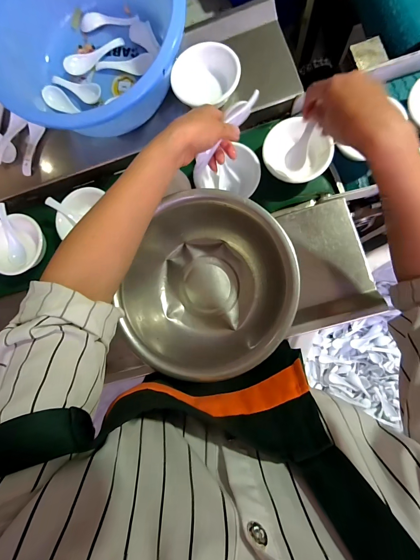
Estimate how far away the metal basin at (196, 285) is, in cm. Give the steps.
Endpoints: (207, 189), (207, 381)
True span ≈ 28.4 cm
Span in pixels = 381 - 189 = 192 px
Focal length ≈ 260 px
Distance from the camera = focal length · true span / span in pixels = 260 · 28.4 / 192 = 38.5 cm
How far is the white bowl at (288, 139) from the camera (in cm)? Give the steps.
Endpoints: (262, 149), (334, 149)
True span ≈ 12.7 cm
Span in pixels = 334 - 262 = 72 px
Distance from the camera = focal length · true span / span in pixels = 260 · 12.7 / 72 = 45.9 cm
